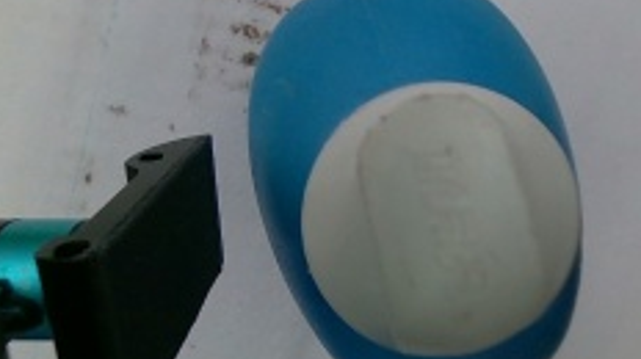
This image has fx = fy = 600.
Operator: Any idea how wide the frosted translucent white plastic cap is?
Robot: Approximately 3.1 centimetres.
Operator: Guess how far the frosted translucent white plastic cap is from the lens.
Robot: Approximately 5.9 centimetres.
